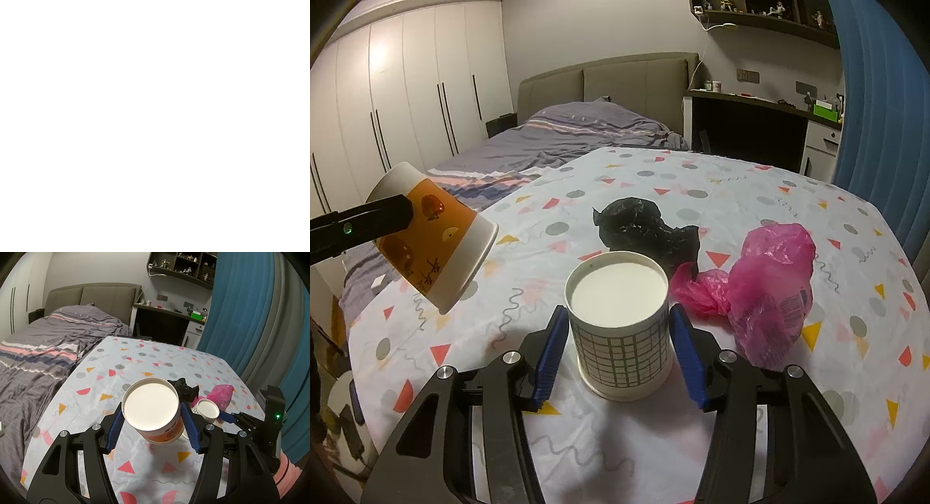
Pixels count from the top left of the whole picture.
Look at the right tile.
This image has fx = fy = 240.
* **the crumpled black bag at 643,229 or the white grid-patterned paper cup at 620,330 farther away:** crumpled black bag
* **the point at 690,169 or the desk at 755,115 farther away:** desk at 755,115
* **the pink plastic bag at 767,287 or the patterned cloth at 755,186 farther away:** patterned cloth
* **the point at 481,354 or the point at 733,261 farther away:** point at 733,261
* **the point at 649,327 or the point at 612,398 farther away:** point at 612,398
* **the point at 515,120 or the point at 701,439 farther away:** point at 515,120
